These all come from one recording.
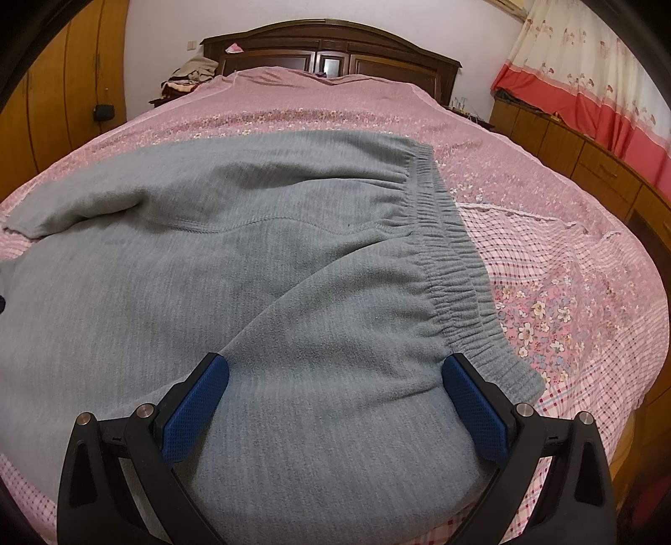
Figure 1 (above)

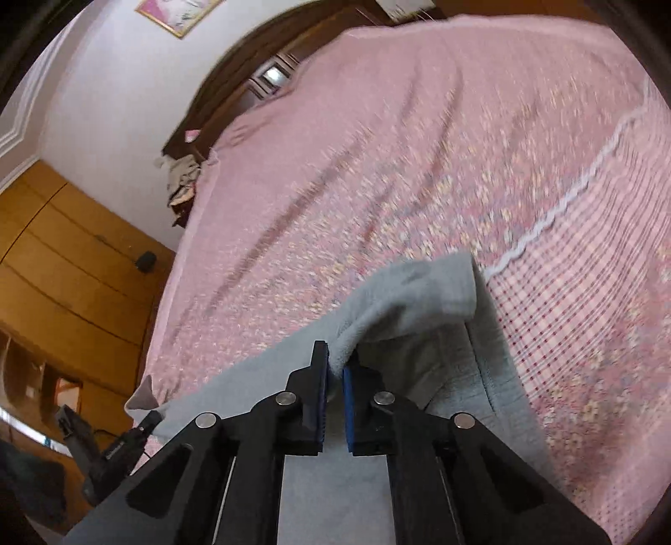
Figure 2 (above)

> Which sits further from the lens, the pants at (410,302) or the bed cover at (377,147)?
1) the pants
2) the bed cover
2)
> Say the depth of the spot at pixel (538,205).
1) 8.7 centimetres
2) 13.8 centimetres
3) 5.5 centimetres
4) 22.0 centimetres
2)
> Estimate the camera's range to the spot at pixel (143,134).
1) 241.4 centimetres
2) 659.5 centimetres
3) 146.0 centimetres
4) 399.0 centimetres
3)
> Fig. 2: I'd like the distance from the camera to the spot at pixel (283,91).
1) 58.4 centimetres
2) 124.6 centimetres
2)
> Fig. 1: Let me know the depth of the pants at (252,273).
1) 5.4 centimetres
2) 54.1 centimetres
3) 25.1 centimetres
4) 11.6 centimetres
4)
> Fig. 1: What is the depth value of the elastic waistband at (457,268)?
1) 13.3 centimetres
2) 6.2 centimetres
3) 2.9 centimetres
1)
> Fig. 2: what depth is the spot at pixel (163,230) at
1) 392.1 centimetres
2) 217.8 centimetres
2)
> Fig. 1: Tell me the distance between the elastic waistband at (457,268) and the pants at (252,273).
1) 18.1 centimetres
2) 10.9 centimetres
2)
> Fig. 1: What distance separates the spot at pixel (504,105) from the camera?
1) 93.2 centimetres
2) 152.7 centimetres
2)
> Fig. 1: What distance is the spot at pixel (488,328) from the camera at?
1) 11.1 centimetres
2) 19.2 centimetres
1)
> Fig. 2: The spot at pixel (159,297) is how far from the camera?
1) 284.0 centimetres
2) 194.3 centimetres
2)
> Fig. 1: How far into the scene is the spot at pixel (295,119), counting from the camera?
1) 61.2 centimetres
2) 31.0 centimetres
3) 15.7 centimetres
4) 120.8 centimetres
2)
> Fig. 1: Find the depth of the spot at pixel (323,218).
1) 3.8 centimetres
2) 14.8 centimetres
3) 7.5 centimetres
2)
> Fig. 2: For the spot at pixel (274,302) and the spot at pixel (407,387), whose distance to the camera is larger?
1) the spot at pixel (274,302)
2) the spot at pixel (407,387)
1)
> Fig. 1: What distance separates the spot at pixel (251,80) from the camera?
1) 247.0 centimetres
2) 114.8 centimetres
2)
